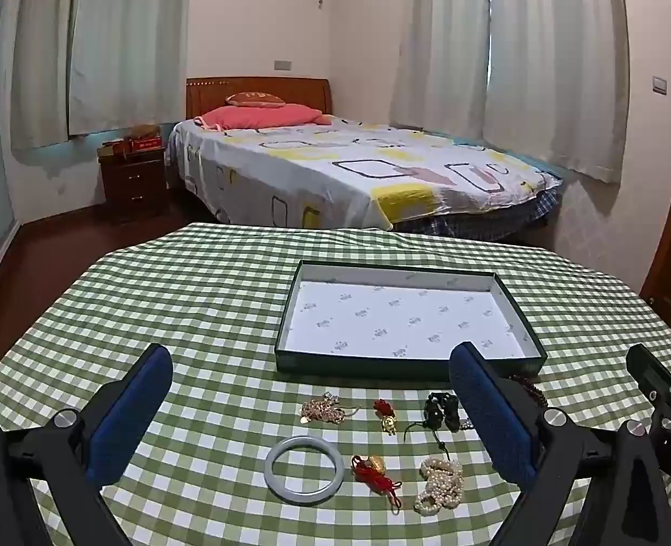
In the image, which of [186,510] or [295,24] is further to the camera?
[295,24]

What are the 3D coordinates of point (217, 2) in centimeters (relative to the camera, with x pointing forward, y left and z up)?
(186.2, 88.6, 209.5)

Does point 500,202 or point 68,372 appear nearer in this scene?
point 68,372

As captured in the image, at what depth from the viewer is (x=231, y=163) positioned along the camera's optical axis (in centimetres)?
132.8

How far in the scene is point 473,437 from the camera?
0.951 ft

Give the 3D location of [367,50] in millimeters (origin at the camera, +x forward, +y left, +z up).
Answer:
(2315, -296, 1815)

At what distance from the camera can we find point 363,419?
0.312m

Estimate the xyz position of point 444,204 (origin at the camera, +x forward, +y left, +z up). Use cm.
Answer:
(90.8, -31.2, 19.2)

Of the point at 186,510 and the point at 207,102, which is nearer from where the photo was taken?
the point at 186,510

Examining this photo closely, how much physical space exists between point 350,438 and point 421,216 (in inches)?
26.71

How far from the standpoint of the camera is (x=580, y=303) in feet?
1.669

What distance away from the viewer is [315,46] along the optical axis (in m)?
2.562

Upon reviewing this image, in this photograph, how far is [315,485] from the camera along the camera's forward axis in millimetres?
245

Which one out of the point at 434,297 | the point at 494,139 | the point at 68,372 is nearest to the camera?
the point at 68,372

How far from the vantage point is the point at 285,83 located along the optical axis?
2527 mm

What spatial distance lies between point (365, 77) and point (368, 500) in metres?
2.846

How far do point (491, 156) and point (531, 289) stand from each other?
132.0cm

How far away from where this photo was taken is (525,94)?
56.52 inches

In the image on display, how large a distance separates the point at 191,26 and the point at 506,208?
8.081ft

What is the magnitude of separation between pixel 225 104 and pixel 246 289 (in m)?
2.321

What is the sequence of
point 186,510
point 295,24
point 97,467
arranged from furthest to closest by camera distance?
point 295,24 > point 186,510 > point 97,467

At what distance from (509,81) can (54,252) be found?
2.883 m

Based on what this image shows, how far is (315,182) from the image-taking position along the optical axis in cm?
90.0
